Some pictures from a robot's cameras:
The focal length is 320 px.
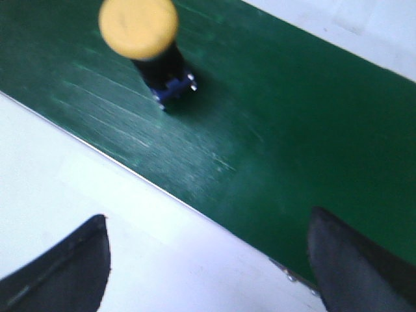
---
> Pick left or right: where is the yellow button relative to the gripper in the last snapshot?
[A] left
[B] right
A
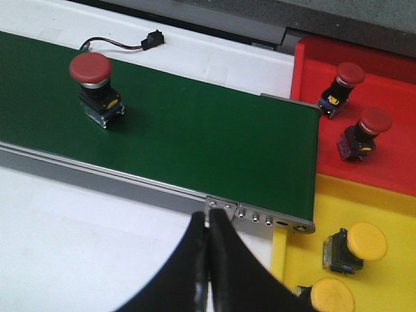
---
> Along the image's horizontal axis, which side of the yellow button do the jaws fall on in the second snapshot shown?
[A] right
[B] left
B
